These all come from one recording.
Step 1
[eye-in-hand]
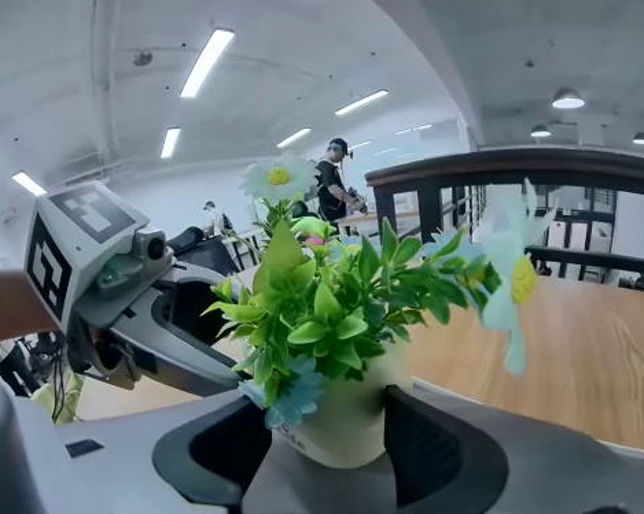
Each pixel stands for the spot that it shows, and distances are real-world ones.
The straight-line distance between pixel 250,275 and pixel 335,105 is 19.0 feet.
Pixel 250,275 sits 1.8 feet from the camera.
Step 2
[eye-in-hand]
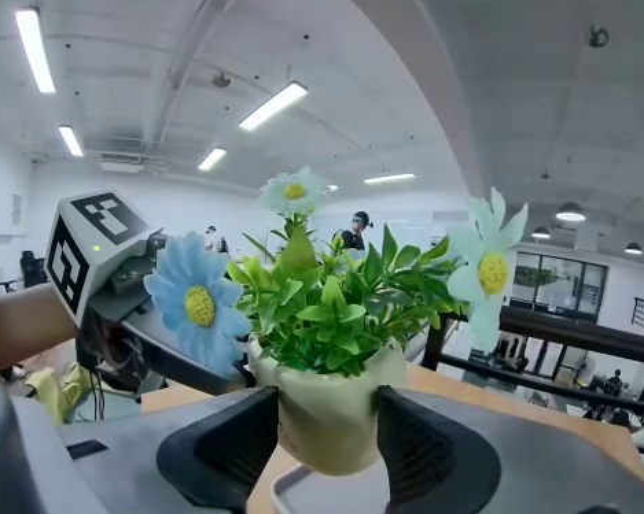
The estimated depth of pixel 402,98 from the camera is 9.3 feet.
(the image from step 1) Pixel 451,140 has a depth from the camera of 13.1 feet.
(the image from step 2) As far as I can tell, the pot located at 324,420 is 0.3 feet from the camera.
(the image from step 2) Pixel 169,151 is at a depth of 14.3 feet.
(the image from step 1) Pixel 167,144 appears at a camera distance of 10.5 feet.
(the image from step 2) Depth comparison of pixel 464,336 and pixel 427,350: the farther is pixel 464,336.
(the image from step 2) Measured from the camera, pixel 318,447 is 0.3 feet away.
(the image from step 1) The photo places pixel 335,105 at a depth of 15.7 feet.
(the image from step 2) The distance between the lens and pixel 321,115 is 11.9 feet.
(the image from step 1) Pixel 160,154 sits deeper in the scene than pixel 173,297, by 13.2 feet.
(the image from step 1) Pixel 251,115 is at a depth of 15.5 feet.
